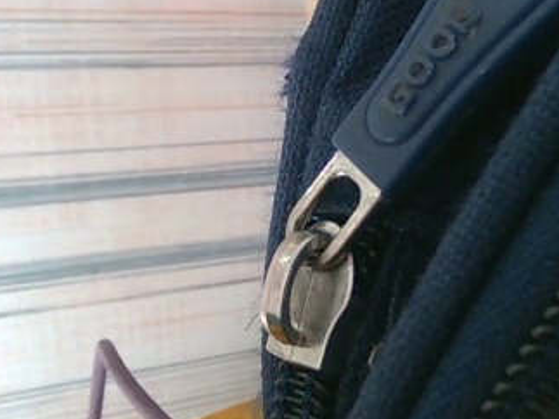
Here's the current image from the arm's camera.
From where the picture was taken, point (68, 213) is about 61.8 cm away.
Of the pair point (295, 172) and point (189, 283), the one farther out is point (189, 283).
From the camera's viewpoint, the closer of point (26, 49) and point (300, 109) is point (300, 109).
